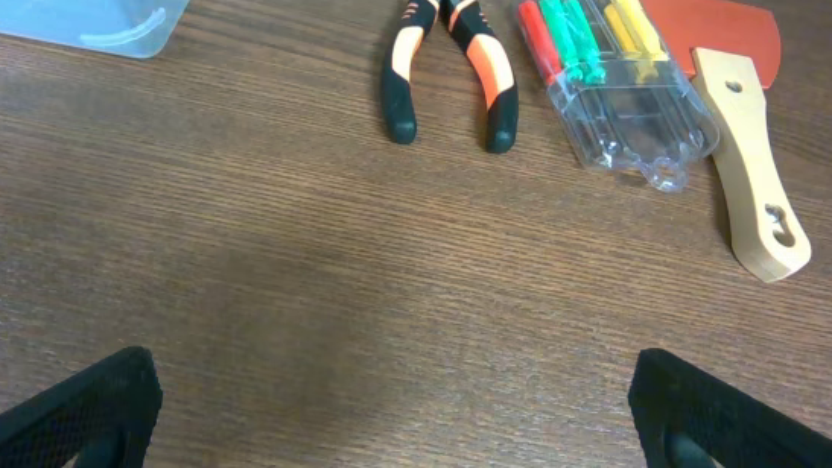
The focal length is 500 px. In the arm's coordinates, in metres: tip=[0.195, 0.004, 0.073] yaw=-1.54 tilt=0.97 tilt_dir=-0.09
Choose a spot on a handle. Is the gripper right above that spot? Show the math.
Handle: at (770, 242)
Where the gripper would land: (351, 418)
Offset right in the picture ≈ 0.176 m
Offset up in the picture ≈ 0.072 m
Picture right, in the arm's axes = (cos(yaw), sin(yaw)) = (cos(-1.54), sin(-1.54)) = (0.031, -1.000)
Picture up, in the arm's axes = (-sin(yaw), cos(yaw)) = (1.000, 0.031)
Move = offset right × picture right + offset up × picture up = 0.176 × (0.031, -1.000) + 0.072 × (1.000, 0.031) = (0.077, -0.174) m
Goal = tip + move = (0.195, 0.004) + (0.077, -0.174) = (0.272, -0.170) m
Distance to move = √(0.077² + (-0.174)²) = 0.190 m
Lined up (within 0.02 m)? 0.190 ≥ 0.02, so no
